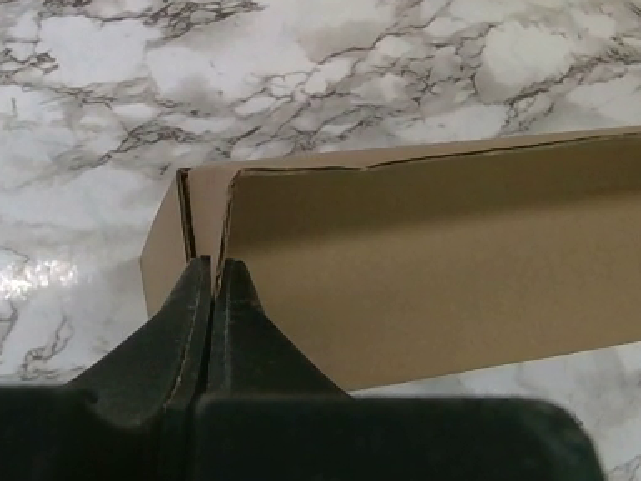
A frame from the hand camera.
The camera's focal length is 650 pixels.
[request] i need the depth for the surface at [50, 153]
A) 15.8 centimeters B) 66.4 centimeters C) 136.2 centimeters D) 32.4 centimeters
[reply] D)
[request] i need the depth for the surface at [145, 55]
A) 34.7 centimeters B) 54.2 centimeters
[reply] A)
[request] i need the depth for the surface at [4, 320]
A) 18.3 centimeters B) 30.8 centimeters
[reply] B)
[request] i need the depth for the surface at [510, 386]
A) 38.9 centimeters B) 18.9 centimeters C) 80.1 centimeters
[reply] A)
